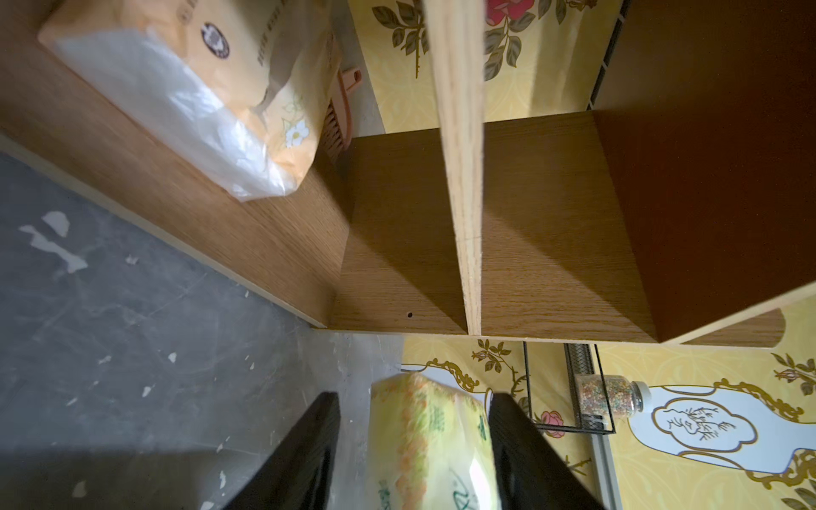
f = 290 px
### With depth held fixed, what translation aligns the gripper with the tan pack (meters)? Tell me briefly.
0.077m left and 0.095m up, then it's aligned.

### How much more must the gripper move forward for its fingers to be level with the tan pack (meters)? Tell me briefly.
Approximately 0.069m.

